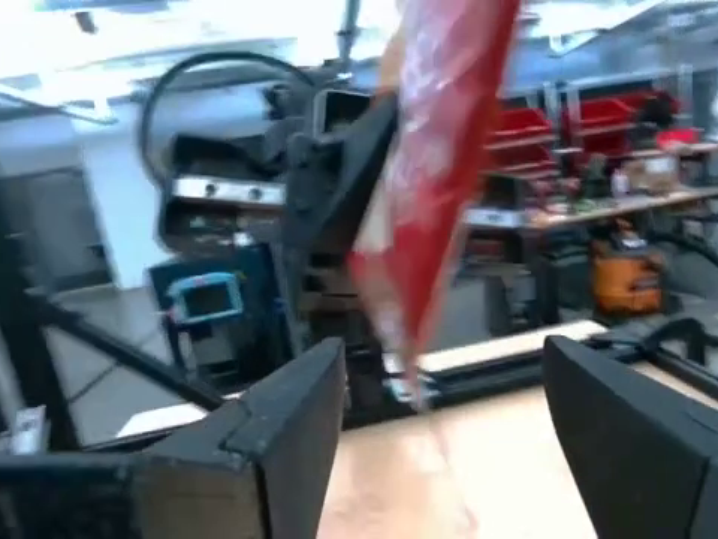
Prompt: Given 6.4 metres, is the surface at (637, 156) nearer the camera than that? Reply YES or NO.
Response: YES

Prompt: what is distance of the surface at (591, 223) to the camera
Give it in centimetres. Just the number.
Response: 281.1

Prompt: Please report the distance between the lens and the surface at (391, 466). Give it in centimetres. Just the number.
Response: 48.0

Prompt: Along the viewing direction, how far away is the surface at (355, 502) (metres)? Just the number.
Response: 0.439

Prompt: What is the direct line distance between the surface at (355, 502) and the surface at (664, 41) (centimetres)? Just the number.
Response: 474.5

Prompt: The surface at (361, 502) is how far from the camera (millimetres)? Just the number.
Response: 437

